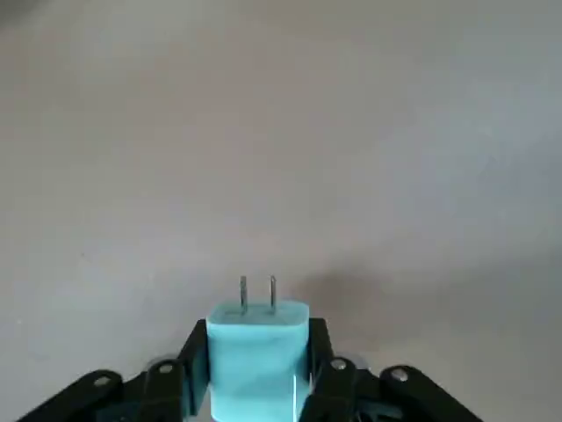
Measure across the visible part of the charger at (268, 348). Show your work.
True size: about 3.7 cm
Opposite edges: (208, 349), (306, 348)
Size in the image = sqrt((306 - 208)^2 + (349 - 348)^2) = 98 px
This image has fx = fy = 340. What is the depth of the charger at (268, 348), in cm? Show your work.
Depth = focal length * true size / size in the image = 340 * 3.7 / 98 = 12.8 cm
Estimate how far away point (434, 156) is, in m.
0.195
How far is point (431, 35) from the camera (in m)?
0.200
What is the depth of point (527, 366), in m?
0.177
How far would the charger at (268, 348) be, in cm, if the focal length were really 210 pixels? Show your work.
Depth = focal length * true size / size in the image = 210 * 3.7 / 98 = 7.9 cm
